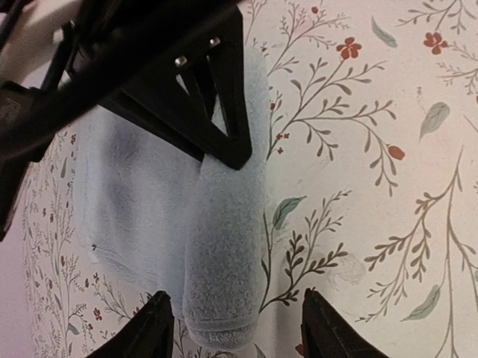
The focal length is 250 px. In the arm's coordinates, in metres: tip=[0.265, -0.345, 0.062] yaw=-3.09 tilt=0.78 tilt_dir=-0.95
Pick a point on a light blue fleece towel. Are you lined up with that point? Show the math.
Light blue fleece towel: pixel (142, 194)
Where the gripper would land, going straight down: (284, 276)
Gap right in the image ≈ -0.118 m
Gap up in the image ≈ 0.057 m
Image right, in the arm's axes = (cos(yaw), sin(yaw)) = (cos(-3.09), sin(-3.09)) = (-0.999, -0.052)
Image up, in the arm's axes = (-sin(yaw), cos(yaw)) = (0.052, -0.999)
Move = gap right · image right + gap up · image up = -0.118 · (-0.999, -0.052) + 0.057 · (0.052, -0.999) = (0.121, -0.051) m
Goal = tip + move = (0.265, -0.345) + (0.121, -0.051) = (0.386, -0.396) m
Length of the move = √(0.121² + (-0.051)²) = 0.131 m
Lined up (within 0.02 m)? 0.131 ≥ 0.02, so no
